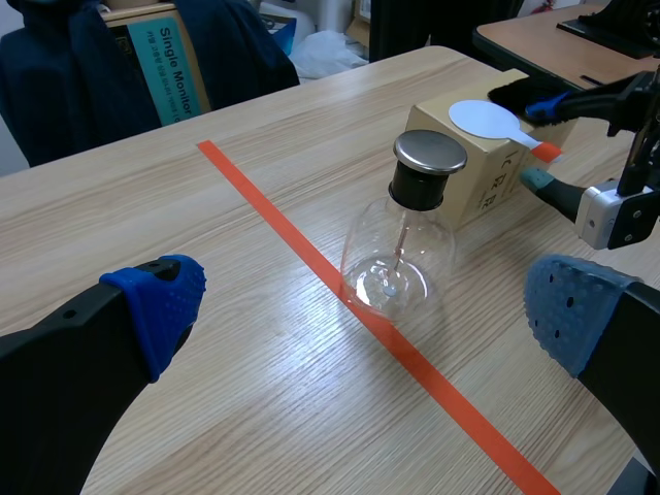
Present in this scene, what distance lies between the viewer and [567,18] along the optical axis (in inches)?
34.76

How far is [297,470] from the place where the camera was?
10.99 inches

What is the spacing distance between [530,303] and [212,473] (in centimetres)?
25.5

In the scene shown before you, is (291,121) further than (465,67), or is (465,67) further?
(465,67)

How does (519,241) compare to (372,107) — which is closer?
(519,241)

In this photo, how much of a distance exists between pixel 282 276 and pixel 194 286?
278 millimetres

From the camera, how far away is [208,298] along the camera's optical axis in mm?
362

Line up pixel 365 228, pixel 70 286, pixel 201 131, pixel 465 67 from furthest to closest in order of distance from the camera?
pixel 465 67 → pixel 201 131 → pixel 70 286 → pixel 365 228

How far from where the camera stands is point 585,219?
0.926 feet

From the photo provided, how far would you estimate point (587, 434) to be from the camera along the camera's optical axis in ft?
1.000

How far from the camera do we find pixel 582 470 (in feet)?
0.947

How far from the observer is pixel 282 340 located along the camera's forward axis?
1.119ft

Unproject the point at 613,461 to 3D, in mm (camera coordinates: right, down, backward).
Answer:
(204, 150, -294)

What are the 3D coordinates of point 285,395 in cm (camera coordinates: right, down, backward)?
(-3.7, 10.7, -31.2)

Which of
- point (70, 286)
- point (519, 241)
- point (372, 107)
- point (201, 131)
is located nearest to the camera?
point (70, 286)

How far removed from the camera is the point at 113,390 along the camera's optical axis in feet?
0.268

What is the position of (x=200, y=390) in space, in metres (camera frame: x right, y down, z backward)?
(-0.102, 0.103, -0.310)

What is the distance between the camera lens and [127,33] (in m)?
0.510

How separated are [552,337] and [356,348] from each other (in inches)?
9.92

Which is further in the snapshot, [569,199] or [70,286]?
[70,286]

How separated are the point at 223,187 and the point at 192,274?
1.237 ft

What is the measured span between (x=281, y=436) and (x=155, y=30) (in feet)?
1.731

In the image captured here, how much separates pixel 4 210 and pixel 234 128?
0.273 meters
